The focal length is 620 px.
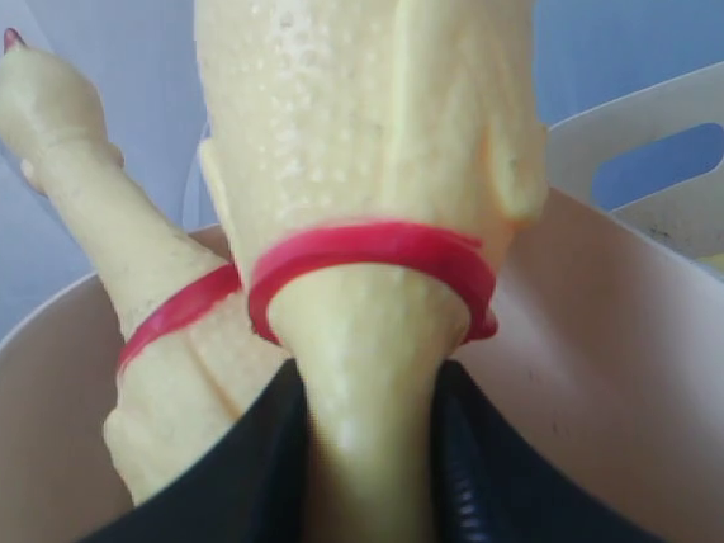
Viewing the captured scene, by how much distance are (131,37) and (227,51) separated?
28.7cm

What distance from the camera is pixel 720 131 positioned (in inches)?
13.39

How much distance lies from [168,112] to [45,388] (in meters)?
0.226

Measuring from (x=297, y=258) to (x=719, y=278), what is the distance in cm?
11.0

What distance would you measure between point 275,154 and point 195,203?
12.67 inches

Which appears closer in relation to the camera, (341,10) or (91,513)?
(341,10)

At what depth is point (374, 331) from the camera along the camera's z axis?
9.1 cm

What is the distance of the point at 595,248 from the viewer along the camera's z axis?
0.191 meters

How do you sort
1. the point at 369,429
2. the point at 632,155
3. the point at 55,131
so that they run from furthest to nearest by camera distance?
the point at 632,155 → the point at 55,131 → the point at 369,429

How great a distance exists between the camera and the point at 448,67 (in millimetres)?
94

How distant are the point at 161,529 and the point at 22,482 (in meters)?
0.128

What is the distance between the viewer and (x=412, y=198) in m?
0.093

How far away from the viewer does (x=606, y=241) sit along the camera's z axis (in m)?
0.185

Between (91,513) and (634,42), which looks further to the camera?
(634,42)

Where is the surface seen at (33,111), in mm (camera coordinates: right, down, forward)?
(-94, -46, 179)

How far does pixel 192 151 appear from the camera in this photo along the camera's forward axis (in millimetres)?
386

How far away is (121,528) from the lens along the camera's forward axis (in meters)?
0.066

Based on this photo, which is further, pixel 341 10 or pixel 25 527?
pixel 25 527

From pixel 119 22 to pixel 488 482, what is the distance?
0.344 metres

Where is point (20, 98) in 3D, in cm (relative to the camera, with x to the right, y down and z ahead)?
(-9.8, -5.0, 17.9)

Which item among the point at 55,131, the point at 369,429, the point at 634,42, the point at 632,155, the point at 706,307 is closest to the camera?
the point at 369,429

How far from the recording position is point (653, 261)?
168 millimetres

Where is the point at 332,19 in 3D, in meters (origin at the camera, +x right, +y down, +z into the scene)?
(-0.004, -0.038, 0.092)
